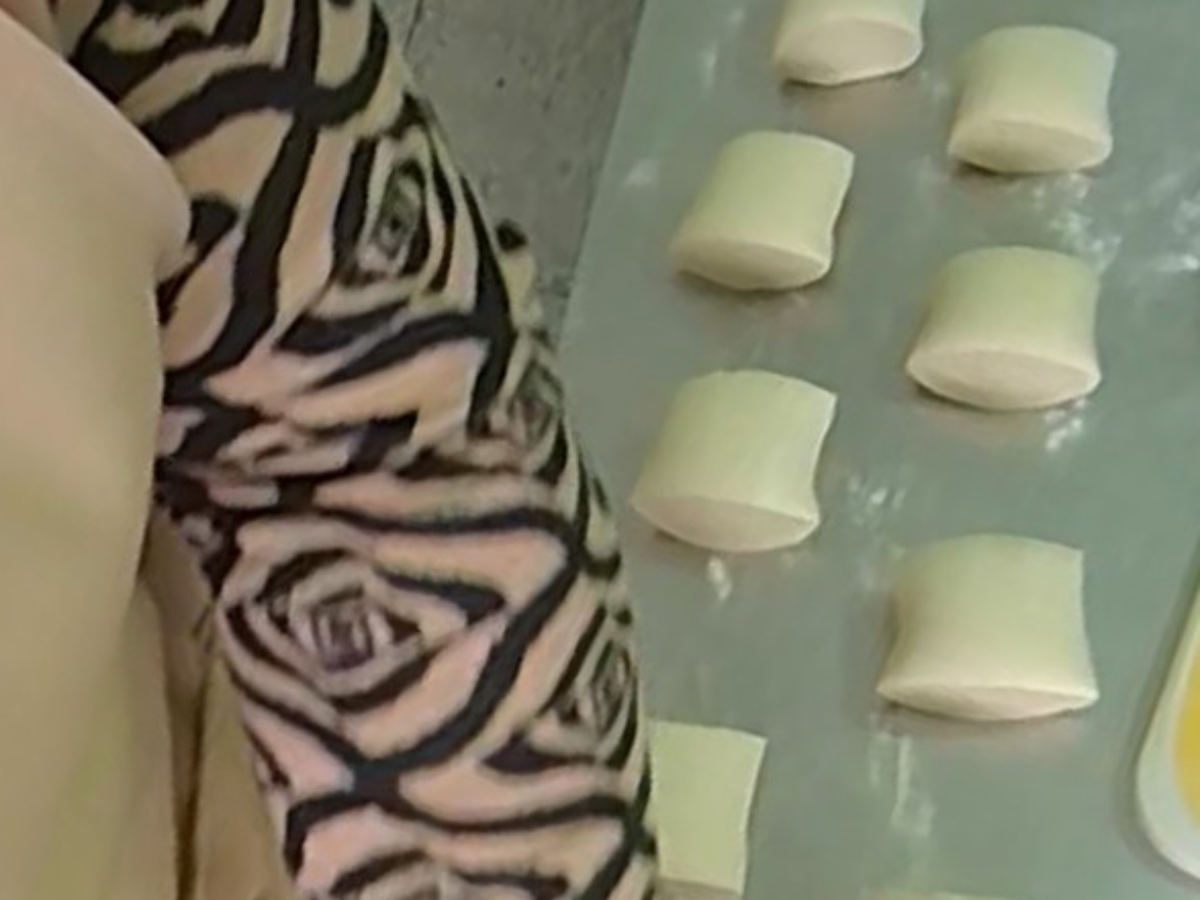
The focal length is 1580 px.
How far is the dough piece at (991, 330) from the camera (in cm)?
58.6
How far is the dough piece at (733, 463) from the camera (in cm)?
57.2
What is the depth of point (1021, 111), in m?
0.62
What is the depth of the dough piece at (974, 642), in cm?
53.4
